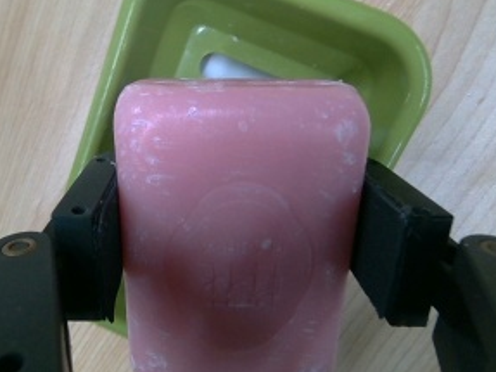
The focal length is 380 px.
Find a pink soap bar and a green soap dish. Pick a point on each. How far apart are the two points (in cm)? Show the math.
Pink soap bar: pixel (241, 151), depth ≈ 7.0 cm
Green soap dish: pixel (241, 12), depth ≈ 12.6 cm
Gap across the image ≈ 5.0 cm
Depth gap = 12.6 − 7.0 = 5.6 cm
Total distance = √(gap across the image² + depth gap²) = √(5.0² + 5.6²) = 7.5 cm
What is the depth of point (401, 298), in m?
0.071
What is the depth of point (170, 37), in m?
0.132
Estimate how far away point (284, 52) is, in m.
0.134
